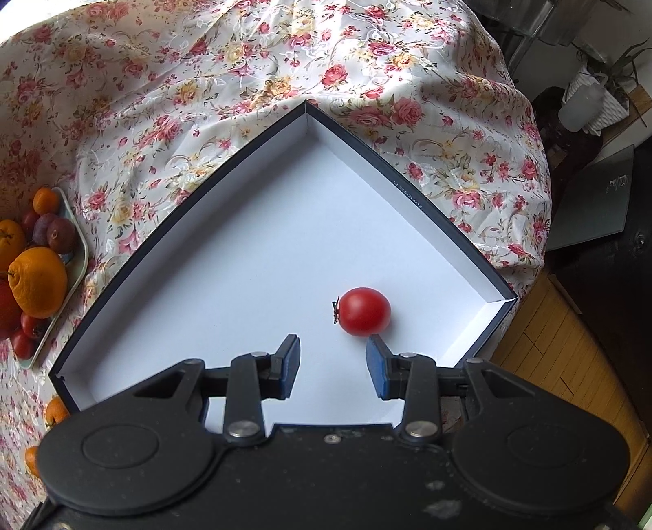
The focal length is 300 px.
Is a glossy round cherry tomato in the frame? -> Yes.
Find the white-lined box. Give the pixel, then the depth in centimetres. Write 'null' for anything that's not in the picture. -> x=261, y=241, 23.0 centimeters
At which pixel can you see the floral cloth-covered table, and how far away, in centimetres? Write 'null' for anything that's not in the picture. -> x=203, y=82, 25.2 centimeters
